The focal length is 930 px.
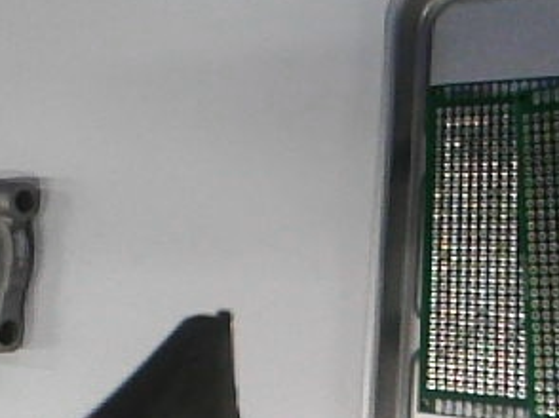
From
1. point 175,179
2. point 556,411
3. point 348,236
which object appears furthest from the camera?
point 175,179

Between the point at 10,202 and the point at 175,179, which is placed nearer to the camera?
the point at 175,179

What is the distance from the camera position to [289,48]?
0.836 ft

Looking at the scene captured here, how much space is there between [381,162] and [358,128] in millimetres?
16

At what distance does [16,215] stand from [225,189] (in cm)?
7.4

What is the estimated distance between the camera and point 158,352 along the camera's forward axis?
106mm

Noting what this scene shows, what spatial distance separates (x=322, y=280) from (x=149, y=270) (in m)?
0.059

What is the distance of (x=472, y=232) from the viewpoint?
0.705 feet

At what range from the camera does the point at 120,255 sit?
0.285 metres

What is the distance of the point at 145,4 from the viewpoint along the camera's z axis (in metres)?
0.288

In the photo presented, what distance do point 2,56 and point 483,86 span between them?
179 mm

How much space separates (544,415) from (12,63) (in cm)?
21.0

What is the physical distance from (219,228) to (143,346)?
1.63 inches

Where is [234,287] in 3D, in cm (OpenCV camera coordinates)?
(-1.2, 2.1, 26.0)

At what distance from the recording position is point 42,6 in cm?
31.5

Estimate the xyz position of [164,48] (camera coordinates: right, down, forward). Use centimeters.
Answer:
(-3.4, -4.8, 28.2)

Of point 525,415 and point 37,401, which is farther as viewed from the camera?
point 37,401

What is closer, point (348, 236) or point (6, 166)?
point (348, 236)

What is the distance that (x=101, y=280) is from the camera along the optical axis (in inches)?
11.35

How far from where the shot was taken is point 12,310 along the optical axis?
30.0cm

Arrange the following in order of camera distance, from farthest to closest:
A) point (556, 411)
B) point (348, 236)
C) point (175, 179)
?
1. point (175, 179)
2. point (348, 236)
3. point (556, 411)

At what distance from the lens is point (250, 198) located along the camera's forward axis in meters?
0.259

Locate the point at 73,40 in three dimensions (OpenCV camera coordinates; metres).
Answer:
(-0.065, -0.054, 0.305)
